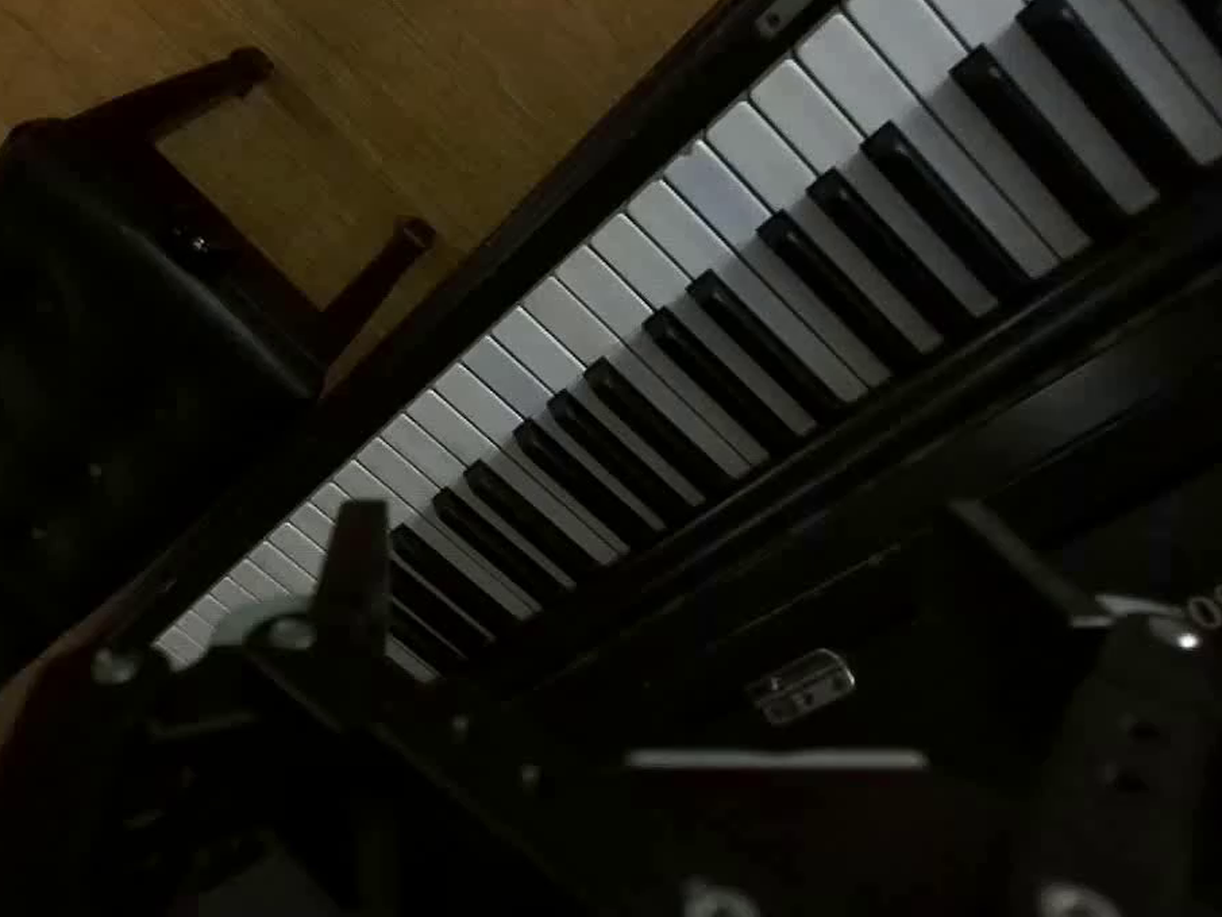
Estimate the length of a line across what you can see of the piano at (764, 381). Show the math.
Physical span ≈ 24.5 cm
Endpoints: (610, 114), (865, 556)
Span in the image = √((865 - 610)² + (556 - 114)²) = 510 px
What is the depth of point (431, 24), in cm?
117.9
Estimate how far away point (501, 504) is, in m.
0.553
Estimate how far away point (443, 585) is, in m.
0.597
